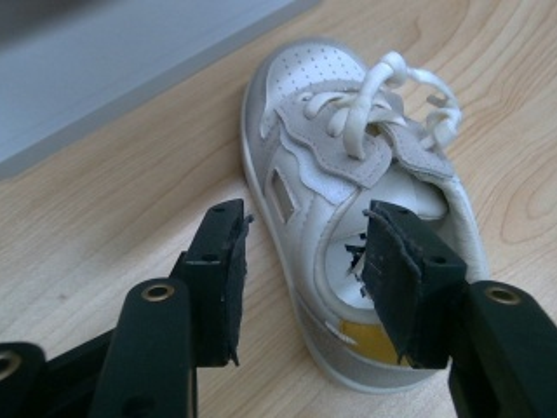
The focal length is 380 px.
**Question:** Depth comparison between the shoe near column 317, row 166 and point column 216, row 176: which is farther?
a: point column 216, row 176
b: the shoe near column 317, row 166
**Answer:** a: point column 216, row 176

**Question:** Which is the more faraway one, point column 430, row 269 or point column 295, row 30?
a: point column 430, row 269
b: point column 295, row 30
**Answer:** b: point column 295, row 30

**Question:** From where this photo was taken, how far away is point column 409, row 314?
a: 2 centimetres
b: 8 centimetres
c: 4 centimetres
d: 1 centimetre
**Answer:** b: 8 centimetres

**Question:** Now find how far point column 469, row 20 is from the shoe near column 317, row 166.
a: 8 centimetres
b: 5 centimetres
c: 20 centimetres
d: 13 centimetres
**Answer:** c: 20 centimetres

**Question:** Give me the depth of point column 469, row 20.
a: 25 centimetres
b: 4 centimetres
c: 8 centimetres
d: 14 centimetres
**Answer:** a: 25 centimetres

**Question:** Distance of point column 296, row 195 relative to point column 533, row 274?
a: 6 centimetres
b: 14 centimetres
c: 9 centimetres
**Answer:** b: 14 centimetres

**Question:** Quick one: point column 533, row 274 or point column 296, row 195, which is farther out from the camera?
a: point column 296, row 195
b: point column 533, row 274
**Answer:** b: point column 533, row 274

